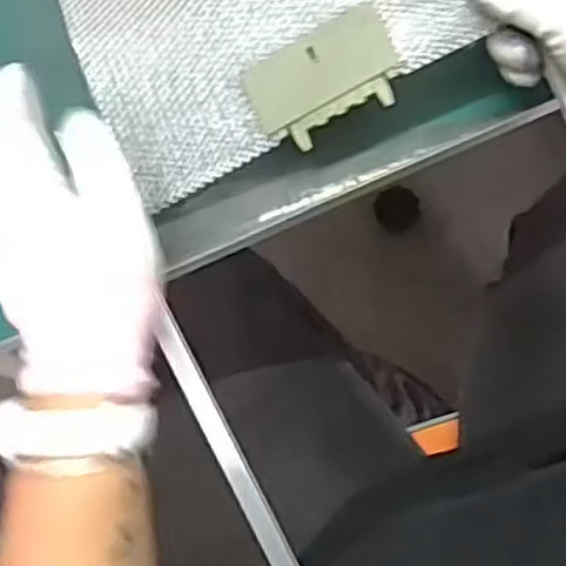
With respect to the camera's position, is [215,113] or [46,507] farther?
[215,113]

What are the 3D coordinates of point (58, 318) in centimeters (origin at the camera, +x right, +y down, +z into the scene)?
(-10.5, 1.5, 42.1)

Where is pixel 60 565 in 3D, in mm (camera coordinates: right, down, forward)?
(-96, 123, 405)

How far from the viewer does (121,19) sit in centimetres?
49.8

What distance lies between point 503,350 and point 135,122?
34.8 cm

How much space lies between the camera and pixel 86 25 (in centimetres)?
50.1

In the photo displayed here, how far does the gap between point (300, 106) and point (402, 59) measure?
6.2 centimetres

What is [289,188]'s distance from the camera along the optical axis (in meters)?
0.497

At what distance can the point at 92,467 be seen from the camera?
41.4 cm

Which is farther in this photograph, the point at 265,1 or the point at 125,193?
the point at 265,1

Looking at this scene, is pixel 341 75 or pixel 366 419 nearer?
pixel 341 75

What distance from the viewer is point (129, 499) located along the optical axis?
41.7cm

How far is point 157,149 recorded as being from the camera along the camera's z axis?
18.77 inches

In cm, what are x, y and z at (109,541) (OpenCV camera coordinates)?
(-7.6, 11.5, 40.9)

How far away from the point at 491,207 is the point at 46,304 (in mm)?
811

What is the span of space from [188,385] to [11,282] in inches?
4.37

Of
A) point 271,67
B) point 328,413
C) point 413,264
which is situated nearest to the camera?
point 271,67

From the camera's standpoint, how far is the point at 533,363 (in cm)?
64.7

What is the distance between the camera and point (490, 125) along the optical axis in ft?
1.568

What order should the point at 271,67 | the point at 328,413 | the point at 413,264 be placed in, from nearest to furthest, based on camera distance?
the point at 271,67 < the point at 328,413 < the point at 413,264

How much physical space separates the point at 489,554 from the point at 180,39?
1.067ft

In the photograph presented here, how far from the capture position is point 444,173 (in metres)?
1.137

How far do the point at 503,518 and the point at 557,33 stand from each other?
0.232m
